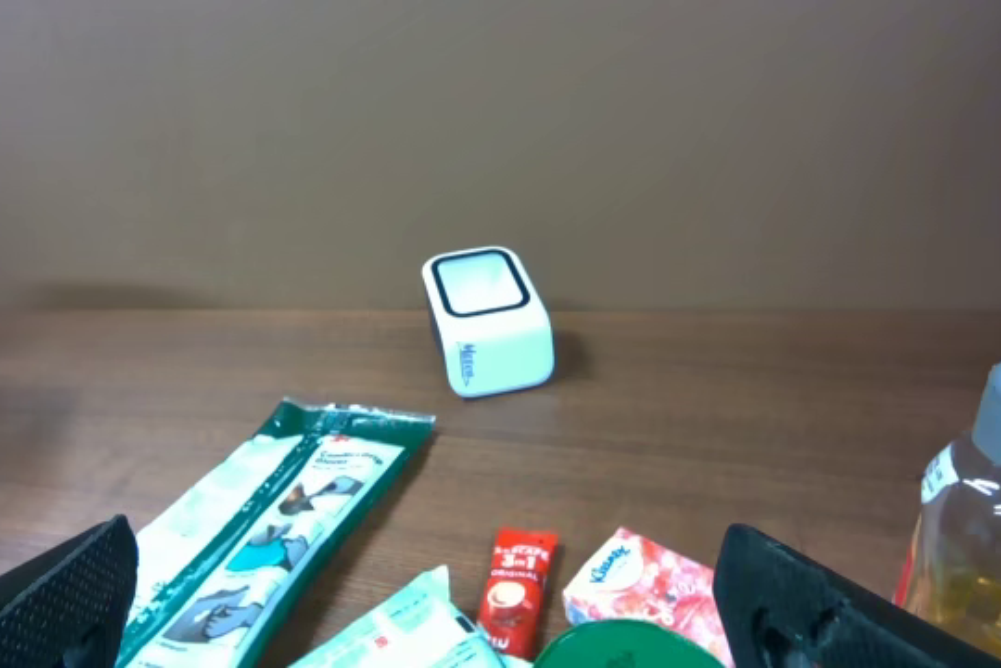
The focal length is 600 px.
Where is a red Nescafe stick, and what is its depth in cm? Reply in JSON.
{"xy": [512, 602], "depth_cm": 29.4}
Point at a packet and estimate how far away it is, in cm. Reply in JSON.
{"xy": [640, 583], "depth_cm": 28.5}
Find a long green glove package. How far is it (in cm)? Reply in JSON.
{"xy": [243, 539], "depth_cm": 35.0}
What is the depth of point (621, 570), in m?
0.292
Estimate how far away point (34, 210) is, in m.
0.769
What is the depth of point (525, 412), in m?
0.461
